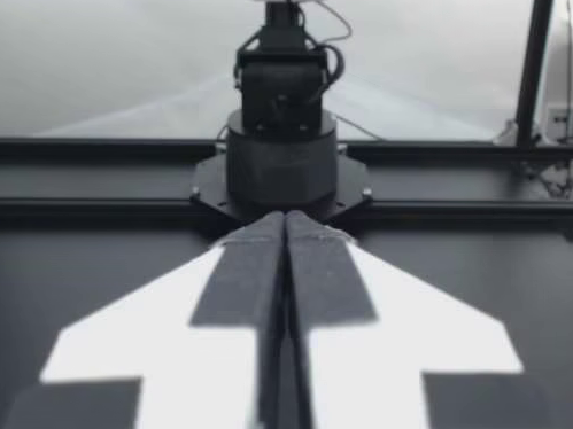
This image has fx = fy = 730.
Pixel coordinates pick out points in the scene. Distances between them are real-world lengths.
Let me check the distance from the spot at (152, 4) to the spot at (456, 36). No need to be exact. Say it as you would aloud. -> Four hundred millimetres
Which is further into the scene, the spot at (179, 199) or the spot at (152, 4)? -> The spot at (152, 4)
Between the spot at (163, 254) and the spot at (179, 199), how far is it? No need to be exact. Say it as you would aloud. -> Ninety-eight millimetres
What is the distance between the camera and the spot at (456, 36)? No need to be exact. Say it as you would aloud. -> Nine hundred sixty-three millimetres
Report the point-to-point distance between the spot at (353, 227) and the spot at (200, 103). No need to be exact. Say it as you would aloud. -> Three hundred forty-one millimetres
